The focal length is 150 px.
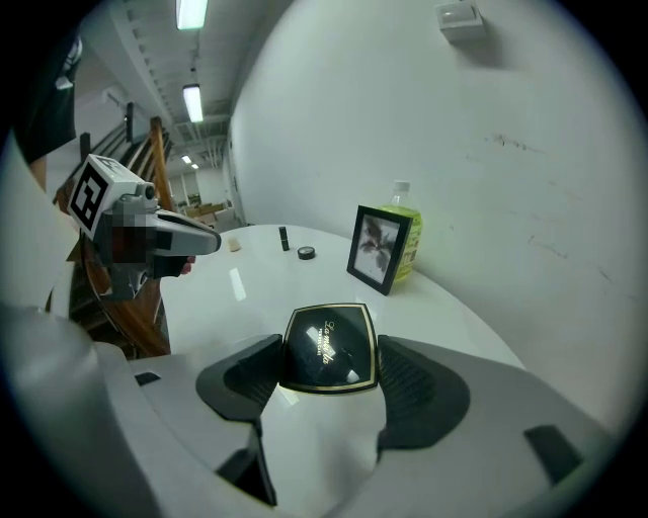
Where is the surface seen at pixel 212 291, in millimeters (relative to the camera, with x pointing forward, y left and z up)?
(310, 279, -71)

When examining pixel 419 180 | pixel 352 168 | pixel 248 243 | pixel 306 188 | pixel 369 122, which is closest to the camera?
pixel 419 180

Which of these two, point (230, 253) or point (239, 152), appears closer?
point (230, 253)

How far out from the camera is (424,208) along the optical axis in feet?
1.023

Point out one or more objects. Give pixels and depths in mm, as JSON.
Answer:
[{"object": "black compact", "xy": [326, 350], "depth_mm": 94}]

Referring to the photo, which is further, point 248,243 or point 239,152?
point 239,152

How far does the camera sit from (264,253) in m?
0.467

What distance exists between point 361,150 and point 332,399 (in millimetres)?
553

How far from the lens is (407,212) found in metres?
0.263

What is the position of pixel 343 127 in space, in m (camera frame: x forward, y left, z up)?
(0.398, -0.044, 0.427)

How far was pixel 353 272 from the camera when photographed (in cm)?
35.3

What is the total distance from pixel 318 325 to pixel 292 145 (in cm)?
87.1

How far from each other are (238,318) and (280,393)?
0.158 m

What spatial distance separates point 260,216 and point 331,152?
1.339 m

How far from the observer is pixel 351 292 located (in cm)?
31.0

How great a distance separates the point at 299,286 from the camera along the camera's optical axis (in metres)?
0.328

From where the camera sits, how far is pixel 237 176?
2.301m

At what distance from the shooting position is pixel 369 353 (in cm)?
8.9
